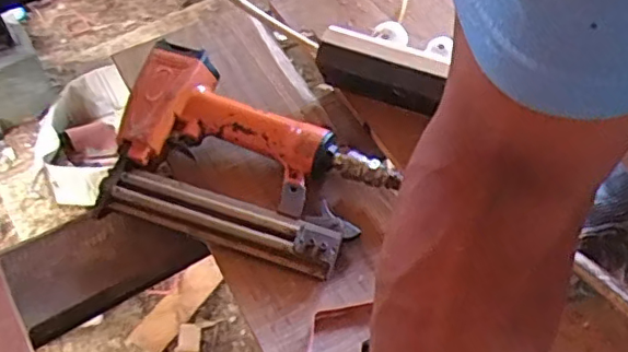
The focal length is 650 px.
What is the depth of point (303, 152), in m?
0.54
